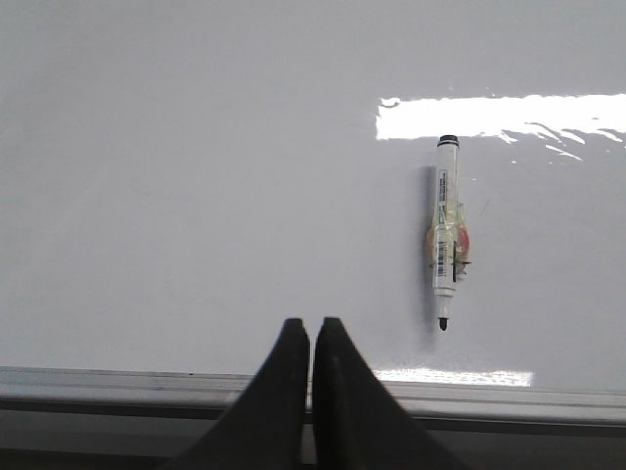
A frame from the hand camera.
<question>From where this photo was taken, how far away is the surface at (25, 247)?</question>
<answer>Approx. 35.0 cm.</answer>
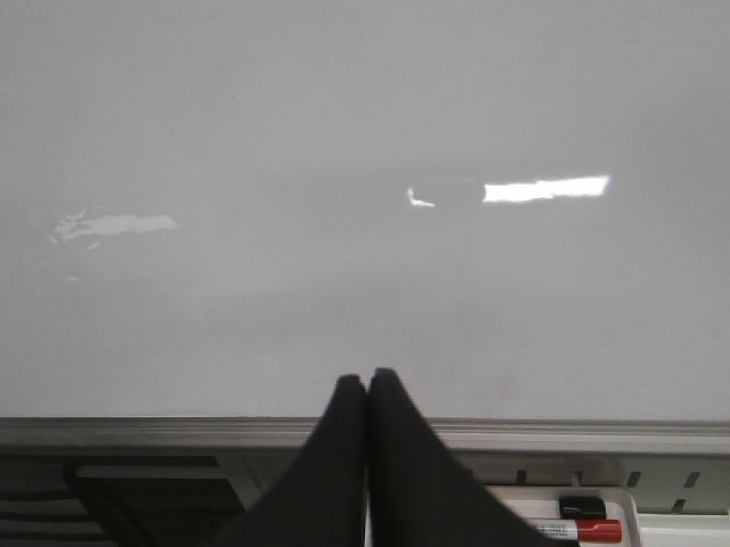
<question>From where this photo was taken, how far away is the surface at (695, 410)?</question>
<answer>Approx. 30.0 cm.</answer>
